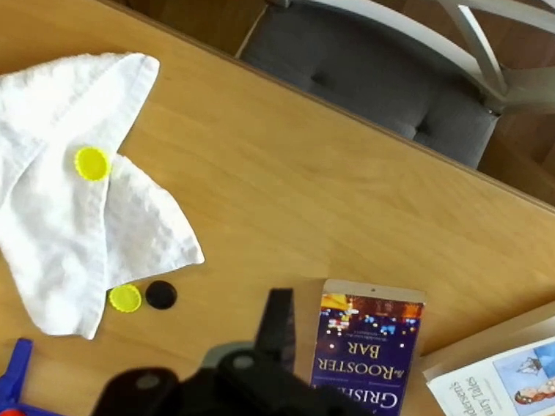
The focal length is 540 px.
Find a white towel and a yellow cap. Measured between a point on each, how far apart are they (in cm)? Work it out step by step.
White towel: pixel (91, 235), depth: about 51.5 cm
Yellow cap: pixel (123, 295), depth: about 56.1 cm
Offset in the image plane: about 6.3 cm
Depth offset = 56.1 - 51.5 = 4.6 cm
Total distance = sqrt(offset in the image plane^2 + depth offset^2) = sqrt(6.3^2 + 4.6^2) = 7.8 cm
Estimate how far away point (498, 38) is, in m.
1.19
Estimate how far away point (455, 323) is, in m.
0.57
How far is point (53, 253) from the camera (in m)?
0.52
